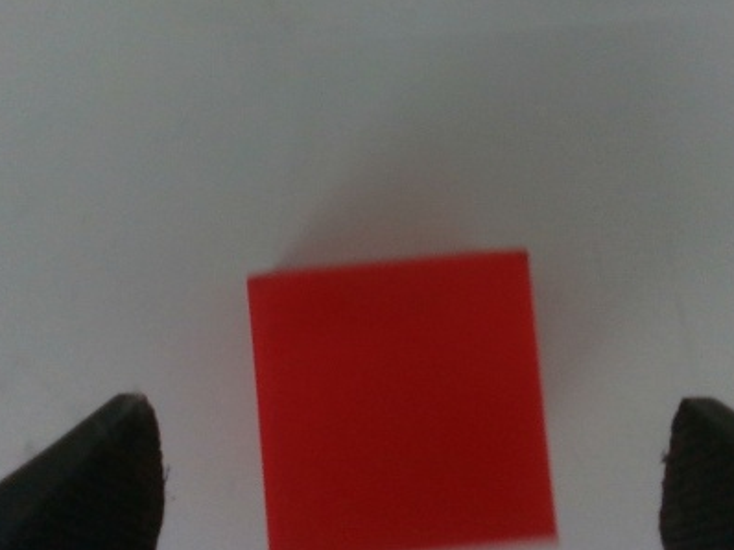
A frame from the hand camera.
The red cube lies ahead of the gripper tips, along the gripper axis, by 0.7 inches.
